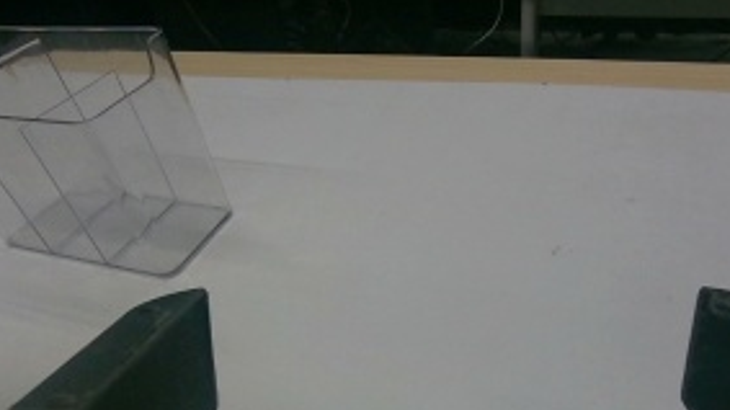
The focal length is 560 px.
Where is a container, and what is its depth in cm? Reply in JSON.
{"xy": [50, 137], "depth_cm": 23.1}
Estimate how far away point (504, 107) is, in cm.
36.4
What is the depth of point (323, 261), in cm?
27.4
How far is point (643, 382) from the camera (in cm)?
20.2
